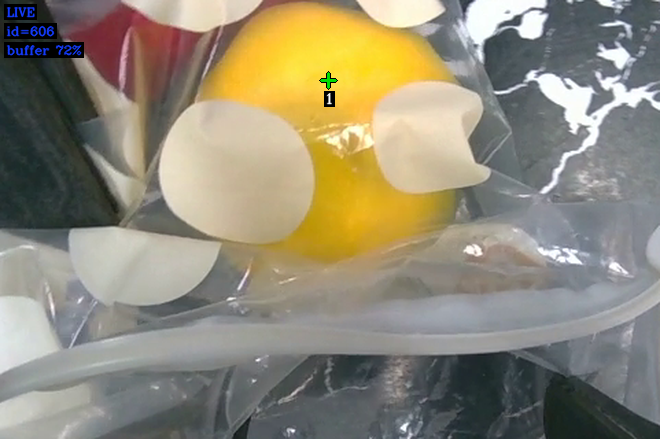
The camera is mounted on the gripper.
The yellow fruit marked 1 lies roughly 3 inches from the fingertips.
